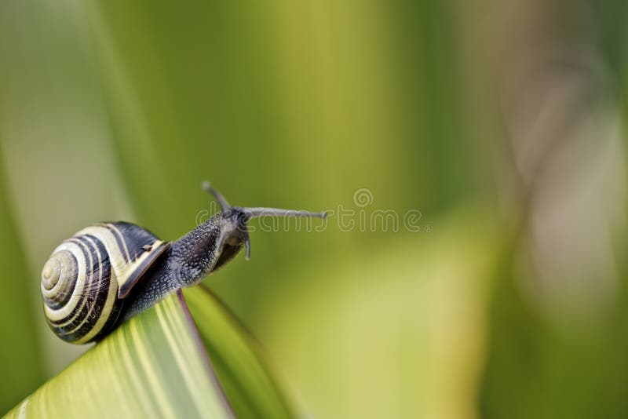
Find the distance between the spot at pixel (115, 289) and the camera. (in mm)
About 113 mm
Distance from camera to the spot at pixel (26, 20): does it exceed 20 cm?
No
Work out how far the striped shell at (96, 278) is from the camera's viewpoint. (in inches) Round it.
About 4 in
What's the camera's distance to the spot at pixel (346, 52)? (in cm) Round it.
About 11 cm
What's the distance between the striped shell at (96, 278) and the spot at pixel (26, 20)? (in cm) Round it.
About 5 cm
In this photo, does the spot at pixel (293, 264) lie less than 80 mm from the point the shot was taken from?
No
